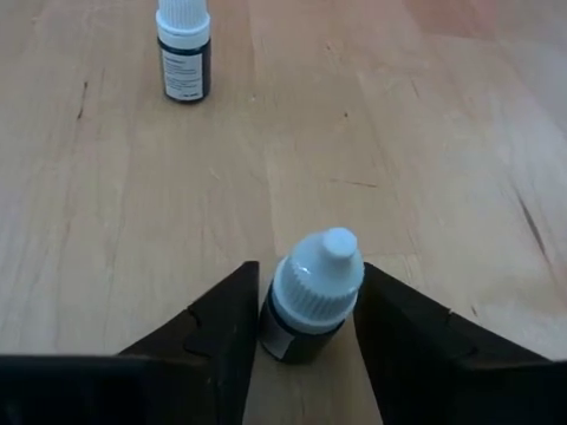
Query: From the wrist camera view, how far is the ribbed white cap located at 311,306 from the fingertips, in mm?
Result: Roughly 43 millimeters.
